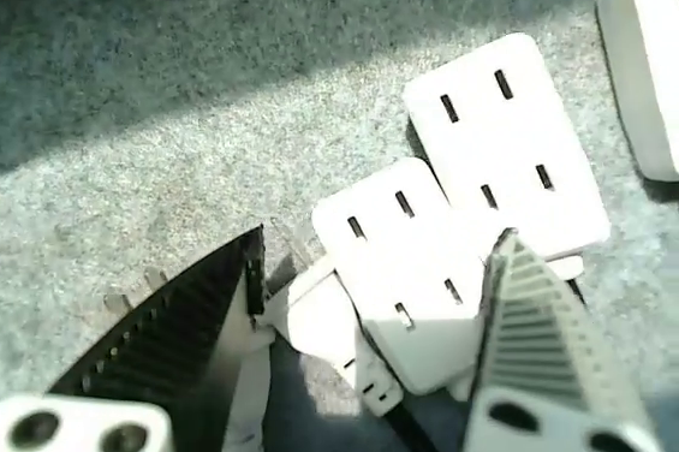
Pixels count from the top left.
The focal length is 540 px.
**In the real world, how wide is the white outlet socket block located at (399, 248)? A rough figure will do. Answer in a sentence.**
Edge to edge, the white outlet socket block located at (399, 248) spans 0.03 m.

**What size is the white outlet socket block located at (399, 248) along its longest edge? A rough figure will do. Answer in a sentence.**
Physically, the white outlet socket block located at (399, 248) is about 0.05 m in length.

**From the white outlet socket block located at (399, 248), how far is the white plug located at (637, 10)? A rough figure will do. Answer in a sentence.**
From the white outlet socket block located at (399, 248) to the white plug located at (637, 10) it is 0.07 m.

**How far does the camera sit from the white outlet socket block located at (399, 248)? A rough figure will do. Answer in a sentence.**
The white outlet socket block located at (399, 248) sits 0.12 m from the camera.

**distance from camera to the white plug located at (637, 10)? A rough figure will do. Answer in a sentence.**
In camera coordinates, the white plug located at (637, 10) has a depth of 0.12 m.

